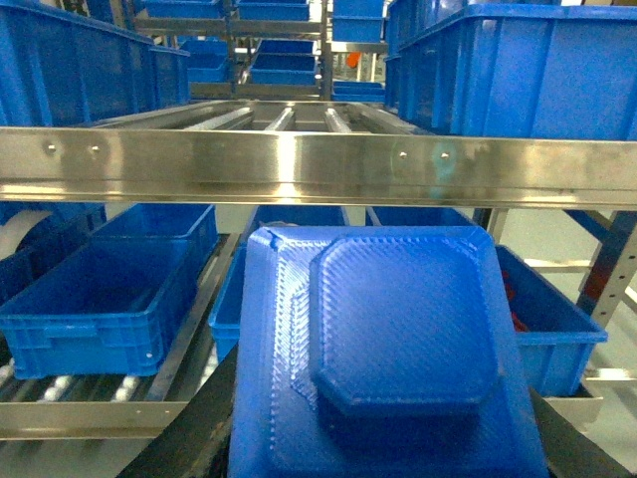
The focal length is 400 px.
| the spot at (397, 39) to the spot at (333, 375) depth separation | 1112 mm. |
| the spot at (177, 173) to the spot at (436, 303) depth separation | 482 mm. |
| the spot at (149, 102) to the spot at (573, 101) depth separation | 382 mm. |
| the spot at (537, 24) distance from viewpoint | 490 mm. |
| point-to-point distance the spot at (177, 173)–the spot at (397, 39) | 907 mm. |
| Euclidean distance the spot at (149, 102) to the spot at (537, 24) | 788 mm. |
